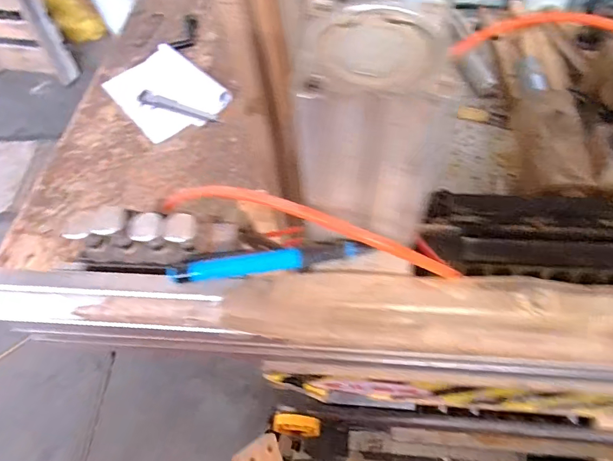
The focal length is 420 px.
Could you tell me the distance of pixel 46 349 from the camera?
4.451 ft

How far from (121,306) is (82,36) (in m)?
2.568

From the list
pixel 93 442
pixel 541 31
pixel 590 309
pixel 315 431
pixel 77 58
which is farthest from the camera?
pixel 77 58

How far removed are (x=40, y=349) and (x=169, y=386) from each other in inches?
16.94

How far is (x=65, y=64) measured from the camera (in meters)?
2.294

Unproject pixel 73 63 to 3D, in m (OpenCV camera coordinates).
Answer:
(-1.302, -0.934, 2.312)

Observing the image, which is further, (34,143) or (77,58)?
(77,58)

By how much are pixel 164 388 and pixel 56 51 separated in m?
1.911

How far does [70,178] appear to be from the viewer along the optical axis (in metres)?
1.014

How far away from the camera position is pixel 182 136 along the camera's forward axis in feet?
3.520

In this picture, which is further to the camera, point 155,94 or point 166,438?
point 166,438

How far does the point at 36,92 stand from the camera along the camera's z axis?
7.857ft

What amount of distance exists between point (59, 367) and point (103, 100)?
85.6 cm

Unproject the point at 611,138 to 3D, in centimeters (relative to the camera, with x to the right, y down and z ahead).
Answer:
(35.9, -10.9, 48.8)

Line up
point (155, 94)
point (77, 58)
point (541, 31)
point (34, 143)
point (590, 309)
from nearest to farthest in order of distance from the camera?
point (590, 309), point (541, 31), point (155, 94), point (34, 143), point (77, 58)

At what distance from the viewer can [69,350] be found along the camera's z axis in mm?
1362

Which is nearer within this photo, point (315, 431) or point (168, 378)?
point (315, 431)

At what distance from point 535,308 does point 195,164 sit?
34.32 inches

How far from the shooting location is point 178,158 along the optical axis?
104.0cm

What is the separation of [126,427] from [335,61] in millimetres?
1464

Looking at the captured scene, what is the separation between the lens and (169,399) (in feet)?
4.509

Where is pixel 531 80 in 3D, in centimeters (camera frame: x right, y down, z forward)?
(33.7, -22.4, 61.9)

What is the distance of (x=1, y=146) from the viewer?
2.068m
